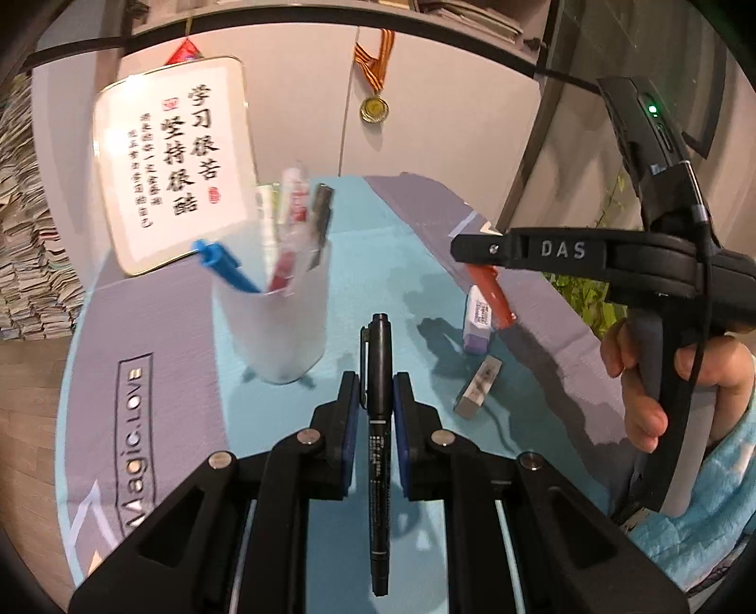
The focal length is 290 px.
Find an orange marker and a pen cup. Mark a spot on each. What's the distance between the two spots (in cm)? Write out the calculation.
Orange marker: pixel (484, 276), depth ≈ 17.5 cm
Pen cup: pixel (277, 331), depth ≈ 15.8 cm
Difference across the image ≈ 13.0 cm
Depth difference = 17.5 - 15.8 = 1.7 cm
Total distance = sqrt(difference across the image^2 + depth difference^2) = sqrt(13.0^2 + 1.7^2) = 13.1 cm
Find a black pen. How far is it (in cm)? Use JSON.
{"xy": [379, 384], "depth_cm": 11.3}
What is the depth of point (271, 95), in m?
0.438
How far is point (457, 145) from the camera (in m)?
0.645
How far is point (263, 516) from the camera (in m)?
0.045
